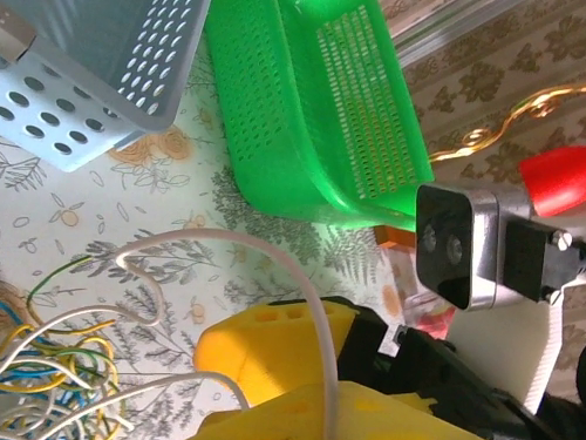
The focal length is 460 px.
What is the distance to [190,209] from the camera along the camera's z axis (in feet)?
1.113

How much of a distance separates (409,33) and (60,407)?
29.38 inches

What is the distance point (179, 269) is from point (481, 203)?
22.0 centimetres

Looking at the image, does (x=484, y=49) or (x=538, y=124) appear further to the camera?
(x=484, y=49)

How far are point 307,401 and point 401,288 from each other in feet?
1.743

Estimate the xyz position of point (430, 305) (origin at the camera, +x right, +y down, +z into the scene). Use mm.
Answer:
(172, 107, 556)

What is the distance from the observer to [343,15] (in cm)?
59.0

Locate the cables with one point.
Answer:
(32, 386)

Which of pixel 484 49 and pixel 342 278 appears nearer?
pixel 342 278

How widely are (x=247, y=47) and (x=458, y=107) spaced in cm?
47.9

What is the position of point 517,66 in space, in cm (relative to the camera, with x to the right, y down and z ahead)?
(34.4, -23.5, 68.3)

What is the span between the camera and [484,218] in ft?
0.463

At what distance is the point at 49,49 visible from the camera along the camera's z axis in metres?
0.190

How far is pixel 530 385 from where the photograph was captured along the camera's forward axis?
0.146 metres

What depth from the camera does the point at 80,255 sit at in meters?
0.259

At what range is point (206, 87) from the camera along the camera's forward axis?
40.4 centimetres

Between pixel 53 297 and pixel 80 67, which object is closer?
pixel 80 67

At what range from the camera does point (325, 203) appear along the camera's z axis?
0.337 m
